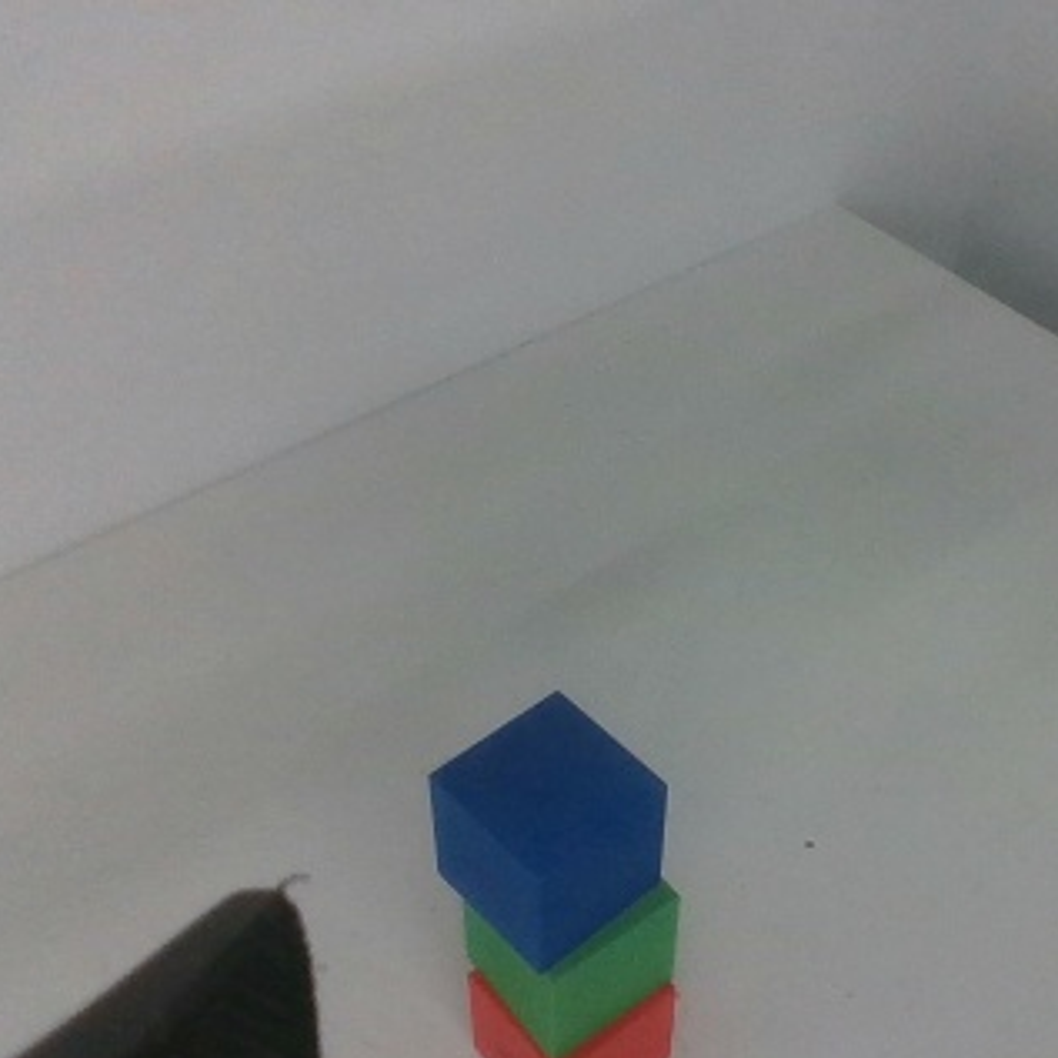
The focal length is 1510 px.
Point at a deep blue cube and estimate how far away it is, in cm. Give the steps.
Position in the image: (549, 802)
Edge pixels: (472, 749), (630, 907)
Apparent size = √((630 - 472)² + (907 - 749)²) = 223 px
Actual size ≈ 6.9 cm
Distance = focal length · actual size / apparent size = 1510 · 6.9 / 223 = 46.7 cm
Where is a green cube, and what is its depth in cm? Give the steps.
Position in the image: (565, 999)
Edge pixels: (491, 985), (673, 966)
Apparent size = √((673 - 491)² + (985 - 966)²) = 183 px
Actual size ≈ 5.9 cm
Distance = focal length · actual size / apparent size = 1510 · 5.9 / 183 = 48.7 cm
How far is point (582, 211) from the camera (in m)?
0.828
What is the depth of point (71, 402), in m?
0.673
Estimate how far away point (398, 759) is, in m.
0.651
